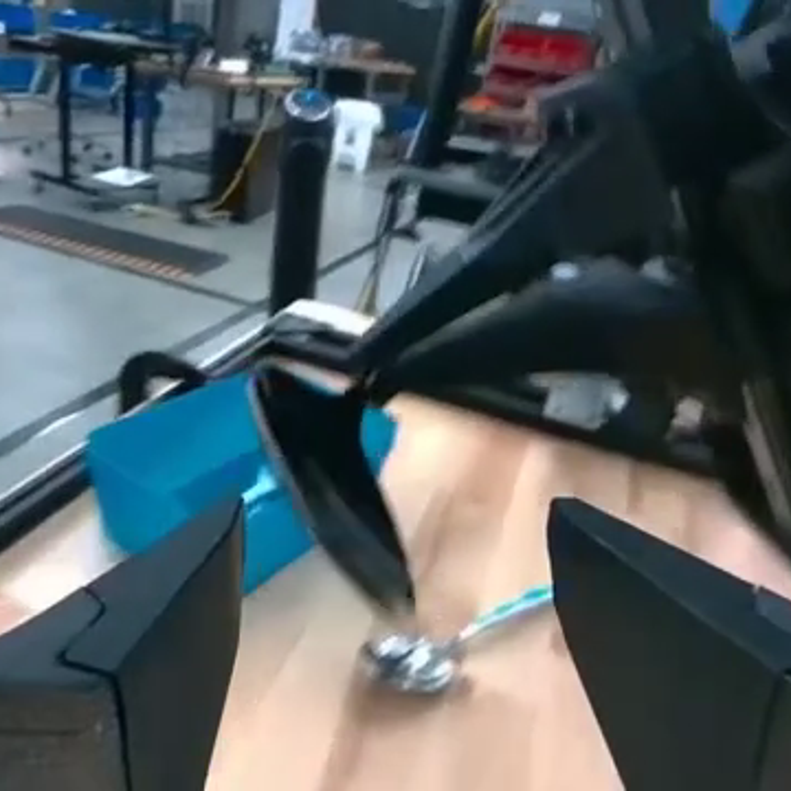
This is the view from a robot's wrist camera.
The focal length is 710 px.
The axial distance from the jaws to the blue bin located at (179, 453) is 35.5 cm.
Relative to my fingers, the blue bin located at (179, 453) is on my left.
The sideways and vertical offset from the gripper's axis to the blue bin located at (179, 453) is 11.8 cm left and 14.7 cm down.
